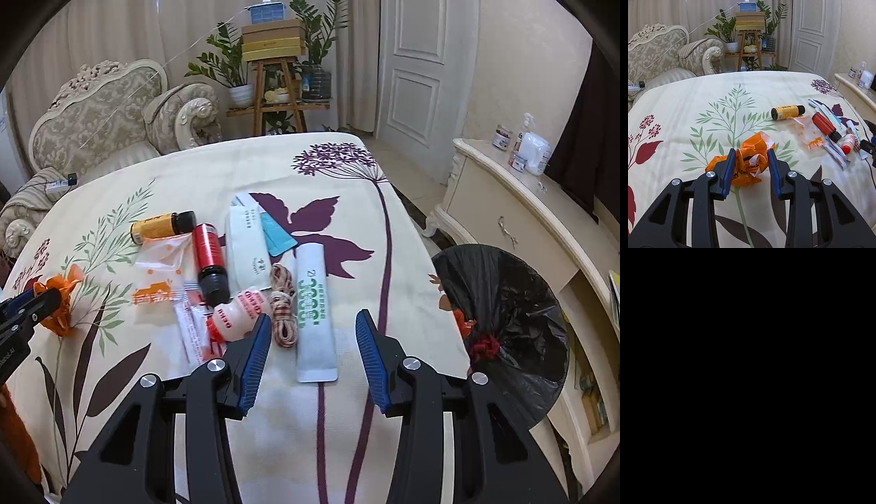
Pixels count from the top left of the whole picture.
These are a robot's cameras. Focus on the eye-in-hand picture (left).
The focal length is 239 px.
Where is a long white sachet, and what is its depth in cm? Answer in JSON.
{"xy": [315, 310], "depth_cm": 14.5}
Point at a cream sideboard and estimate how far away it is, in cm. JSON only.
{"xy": [504, 217], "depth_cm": 63.2}
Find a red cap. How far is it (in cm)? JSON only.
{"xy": [215, 329], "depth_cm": 13.0}
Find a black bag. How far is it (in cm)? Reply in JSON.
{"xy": [511, 310], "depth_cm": 28.6}
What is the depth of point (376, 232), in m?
0.20
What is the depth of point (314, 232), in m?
0.20
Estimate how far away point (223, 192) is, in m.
0.25
